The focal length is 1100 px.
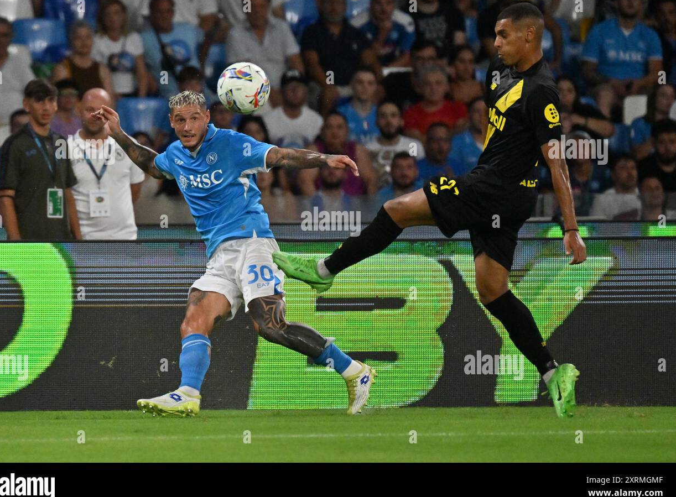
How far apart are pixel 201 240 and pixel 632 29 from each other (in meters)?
6.78

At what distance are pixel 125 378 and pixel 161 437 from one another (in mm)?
1506

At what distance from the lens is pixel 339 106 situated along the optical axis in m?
11.3

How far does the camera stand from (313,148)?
423 inches

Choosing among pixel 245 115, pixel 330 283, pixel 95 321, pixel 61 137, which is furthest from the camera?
pixel 245 115

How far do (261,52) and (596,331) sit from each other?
543 centimetres

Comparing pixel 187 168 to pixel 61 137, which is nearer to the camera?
pixel 187 168

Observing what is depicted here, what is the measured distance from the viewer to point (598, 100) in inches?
472

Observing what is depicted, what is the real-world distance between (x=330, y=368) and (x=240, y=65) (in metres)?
2.15

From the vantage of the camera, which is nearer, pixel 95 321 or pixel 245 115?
pixel 95 321

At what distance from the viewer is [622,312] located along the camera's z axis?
7.66 metres

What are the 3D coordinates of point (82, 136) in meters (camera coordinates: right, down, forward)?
(-2.11, -0.93, 9.05)

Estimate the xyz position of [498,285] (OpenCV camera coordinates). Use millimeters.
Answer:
(943, 218, 6452)

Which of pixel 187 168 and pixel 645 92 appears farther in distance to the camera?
pixel 645 92

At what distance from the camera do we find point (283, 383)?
7.56 m

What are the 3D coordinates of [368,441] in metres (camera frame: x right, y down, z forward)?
(0.16, 1.04, 5.91)

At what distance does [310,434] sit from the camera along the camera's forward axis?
6.25 metres

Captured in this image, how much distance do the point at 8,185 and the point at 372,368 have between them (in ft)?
10.8

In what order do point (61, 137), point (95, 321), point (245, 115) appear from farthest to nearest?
point (245, 115) > point (61, 137) > point (95, 321)

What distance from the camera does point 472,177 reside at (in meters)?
6.26

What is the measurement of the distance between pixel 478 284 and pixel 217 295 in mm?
1560

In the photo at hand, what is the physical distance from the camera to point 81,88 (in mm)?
10920

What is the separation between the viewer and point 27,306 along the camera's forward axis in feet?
24.6
